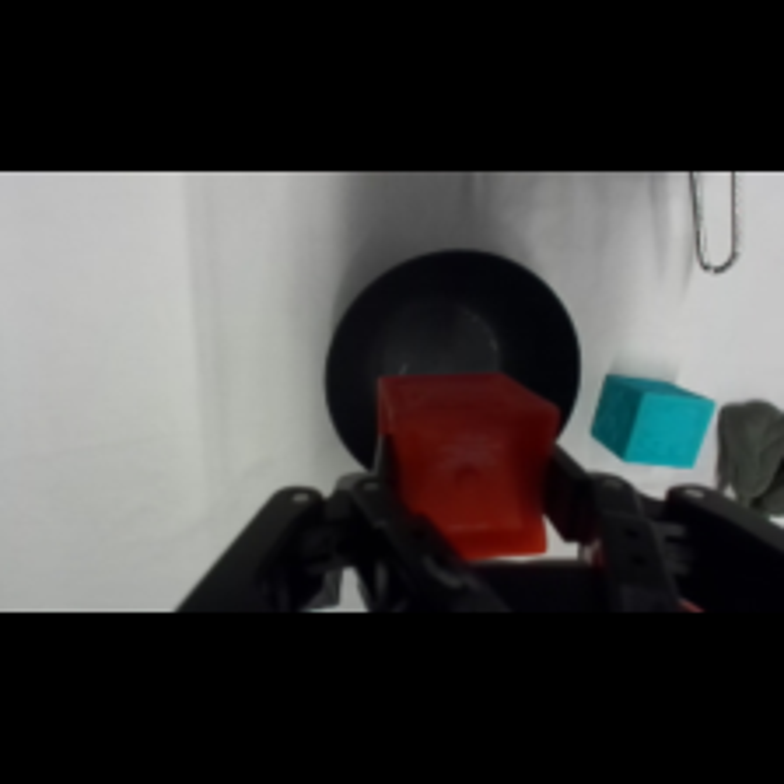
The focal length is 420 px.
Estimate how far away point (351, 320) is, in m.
0.285
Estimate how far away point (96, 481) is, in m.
0.366
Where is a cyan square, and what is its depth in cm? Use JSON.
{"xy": [652, 421], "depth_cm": 31.5}
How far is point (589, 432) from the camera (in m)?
0.370
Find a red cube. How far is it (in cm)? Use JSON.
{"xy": [463, 460], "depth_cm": 13.5}
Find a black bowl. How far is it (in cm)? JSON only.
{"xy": [453, 341], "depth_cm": 33.9}
